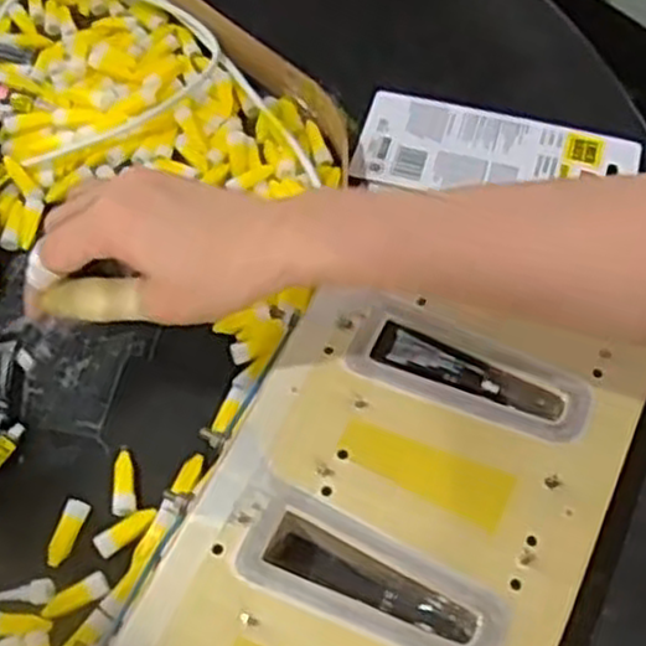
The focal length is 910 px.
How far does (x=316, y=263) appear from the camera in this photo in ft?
1.24

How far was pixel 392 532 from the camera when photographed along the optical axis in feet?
1.31

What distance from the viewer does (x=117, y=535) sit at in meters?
0.43

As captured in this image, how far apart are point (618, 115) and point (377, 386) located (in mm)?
271

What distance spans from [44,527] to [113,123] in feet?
0.81

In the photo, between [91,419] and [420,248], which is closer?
[420,248]

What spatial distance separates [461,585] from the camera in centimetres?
38.7

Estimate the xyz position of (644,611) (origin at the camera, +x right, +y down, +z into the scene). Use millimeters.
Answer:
(146, 131, 421)

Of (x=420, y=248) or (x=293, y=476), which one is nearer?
(x=420, y=248)

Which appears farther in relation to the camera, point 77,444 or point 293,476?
point 77,444

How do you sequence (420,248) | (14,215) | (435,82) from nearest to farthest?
(420,248) → (14,215) → (435,82)

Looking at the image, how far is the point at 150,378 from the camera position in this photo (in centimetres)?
48.5

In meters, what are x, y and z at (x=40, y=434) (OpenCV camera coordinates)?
(-0.145, 0.057, 0.462)

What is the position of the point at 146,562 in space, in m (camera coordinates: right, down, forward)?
(-0.082, 0.112, 0.423)

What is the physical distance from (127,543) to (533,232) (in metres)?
0.24

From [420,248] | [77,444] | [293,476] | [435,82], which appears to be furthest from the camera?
[435,82]

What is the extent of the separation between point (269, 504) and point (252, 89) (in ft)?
0.91

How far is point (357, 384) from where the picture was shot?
0.43 m

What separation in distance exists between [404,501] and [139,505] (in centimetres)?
13.0

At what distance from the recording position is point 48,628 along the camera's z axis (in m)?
0.41

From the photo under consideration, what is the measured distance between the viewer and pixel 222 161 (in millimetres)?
540

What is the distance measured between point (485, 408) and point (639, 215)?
127mm

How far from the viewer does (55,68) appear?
58.2 cm
